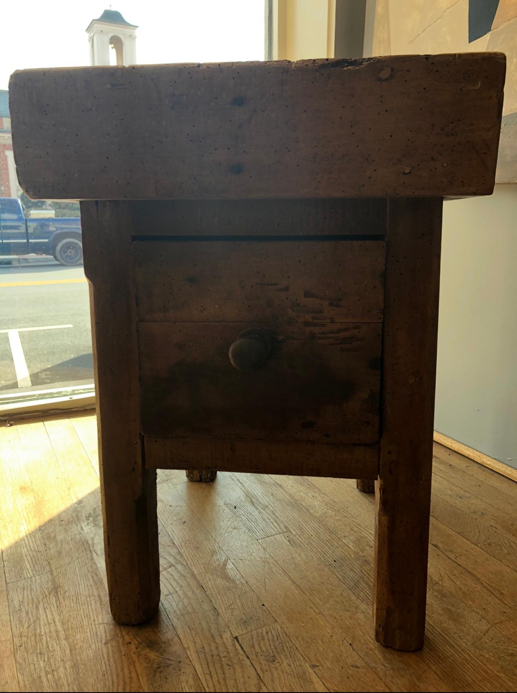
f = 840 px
Q: distance between the butcher block table at pixel (263, 277) and the table leg at pixel (408, 420)? About 27.5 cm
Now find how far pixel (38, 519) is from the table drawer at pixel (295, 326). About 71.0 cm
Estimate the camera's range to the table drawer at pixel (295, 326). About 114.2 cm
Where along the depth axis is the butcher block table, counting from the camera? About 113.3 cm
Work out how far the table leg at pixel (408, 420) is from the camera's viewpoint. About 114.2 cm
Find out if pixel (130, 287) is farther than 200 cm from the camera No
